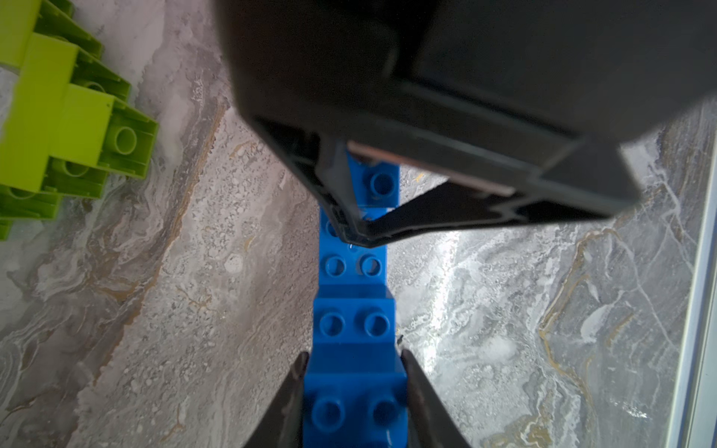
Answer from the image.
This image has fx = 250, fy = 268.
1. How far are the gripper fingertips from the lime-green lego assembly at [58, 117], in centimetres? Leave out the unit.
16.0
